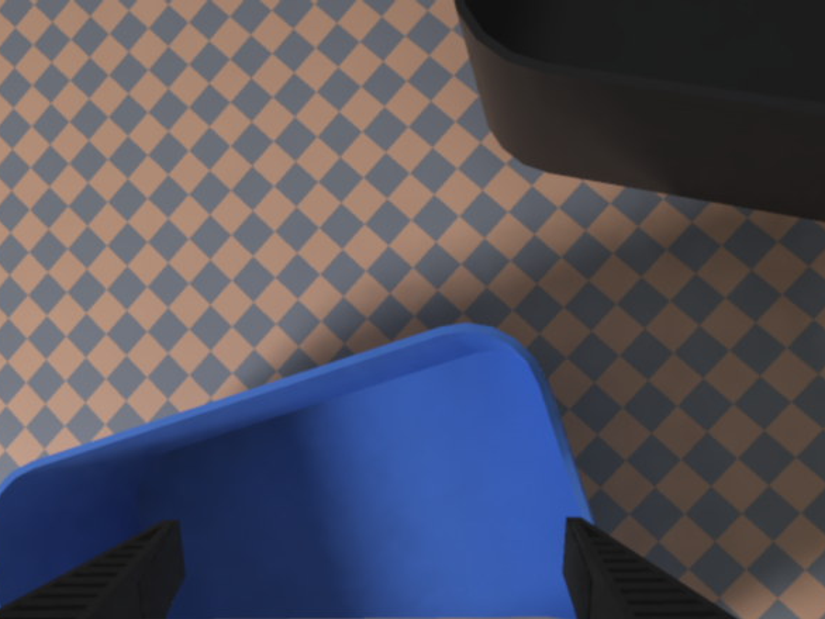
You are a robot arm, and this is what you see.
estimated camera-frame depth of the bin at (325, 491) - 25 cm
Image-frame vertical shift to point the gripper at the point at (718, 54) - Up
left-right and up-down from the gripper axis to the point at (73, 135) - Left 13 cm and up 8 cm
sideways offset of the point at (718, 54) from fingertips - Right 11 cm
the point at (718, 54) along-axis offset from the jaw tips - 12 cm
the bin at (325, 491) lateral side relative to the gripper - Left
